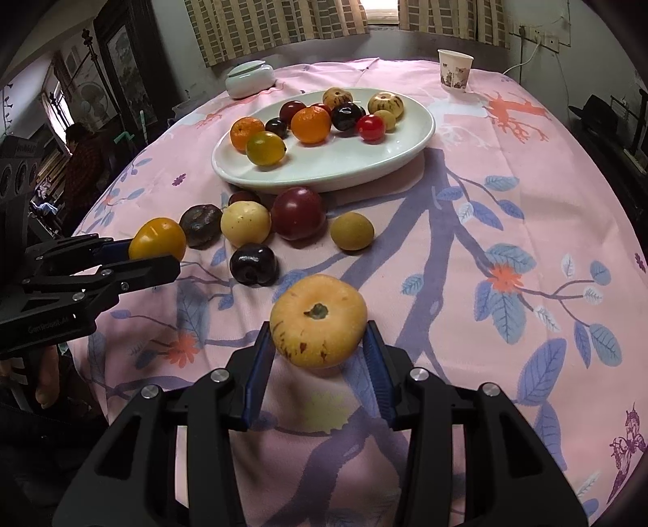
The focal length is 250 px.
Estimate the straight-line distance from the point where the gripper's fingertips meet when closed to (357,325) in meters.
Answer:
0.032

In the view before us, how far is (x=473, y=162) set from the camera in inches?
8.11

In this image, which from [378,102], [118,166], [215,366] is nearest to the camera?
[215,366]

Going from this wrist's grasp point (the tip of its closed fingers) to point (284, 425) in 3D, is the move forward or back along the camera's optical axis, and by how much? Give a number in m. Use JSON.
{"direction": "back", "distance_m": 0.024}

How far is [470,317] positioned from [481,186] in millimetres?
132

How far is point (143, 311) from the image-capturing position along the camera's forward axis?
17.3 centimetres

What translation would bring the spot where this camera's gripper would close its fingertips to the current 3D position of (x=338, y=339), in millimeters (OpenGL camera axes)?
(6, 6, 31)

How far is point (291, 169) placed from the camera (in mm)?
239

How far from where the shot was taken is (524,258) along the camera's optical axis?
13.6cm

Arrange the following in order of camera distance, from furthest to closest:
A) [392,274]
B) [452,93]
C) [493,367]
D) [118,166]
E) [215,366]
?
[118,166] > [452,93] > [392,274] > [215,366] > [493,367]

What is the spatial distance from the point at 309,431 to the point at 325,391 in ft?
0.081

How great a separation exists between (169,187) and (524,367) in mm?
425

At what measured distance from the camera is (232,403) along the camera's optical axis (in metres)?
0.067

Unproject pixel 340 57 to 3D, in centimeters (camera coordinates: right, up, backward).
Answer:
(9.5, 100.7, -89.7)

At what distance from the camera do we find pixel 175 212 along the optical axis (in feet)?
0.831

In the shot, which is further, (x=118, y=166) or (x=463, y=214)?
(x=118, y=166)

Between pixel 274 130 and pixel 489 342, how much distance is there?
1.009 ft

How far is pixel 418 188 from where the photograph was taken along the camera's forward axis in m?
0.199

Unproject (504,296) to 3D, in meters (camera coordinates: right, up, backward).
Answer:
(0.116, -0.020, -0.125)

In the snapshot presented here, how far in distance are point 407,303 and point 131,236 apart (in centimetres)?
32.3

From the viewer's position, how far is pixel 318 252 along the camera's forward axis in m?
0.178

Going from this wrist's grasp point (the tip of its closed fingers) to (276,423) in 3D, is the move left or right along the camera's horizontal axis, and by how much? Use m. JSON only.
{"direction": "left", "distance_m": 0.023}

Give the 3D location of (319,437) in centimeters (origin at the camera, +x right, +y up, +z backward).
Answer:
(-0.1, -8.2, -9.8)

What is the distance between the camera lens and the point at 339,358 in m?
0.098

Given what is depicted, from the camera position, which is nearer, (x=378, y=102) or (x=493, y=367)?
(x=493, y=367)

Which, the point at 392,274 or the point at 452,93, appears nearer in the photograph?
the point at 392,274

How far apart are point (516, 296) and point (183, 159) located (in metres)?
0.464
